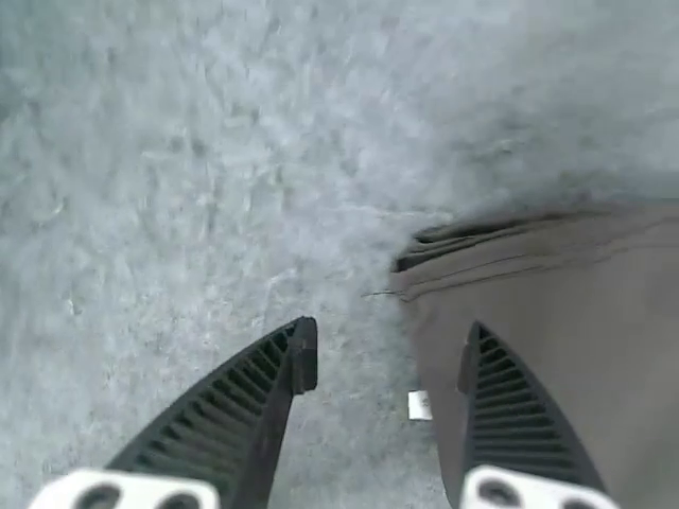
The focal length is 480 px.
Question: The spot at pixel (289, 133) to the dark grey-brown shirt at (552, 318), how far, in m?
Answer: 0.157 m.

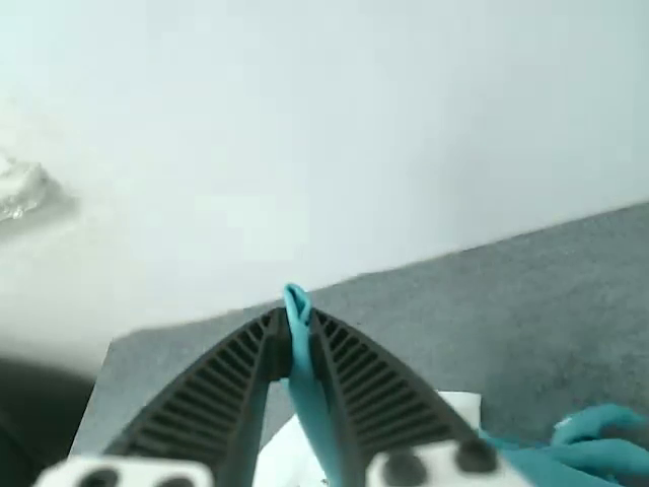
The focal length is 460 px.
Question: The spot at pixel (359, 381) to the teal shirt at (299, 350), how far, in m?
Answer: 0.029 m.

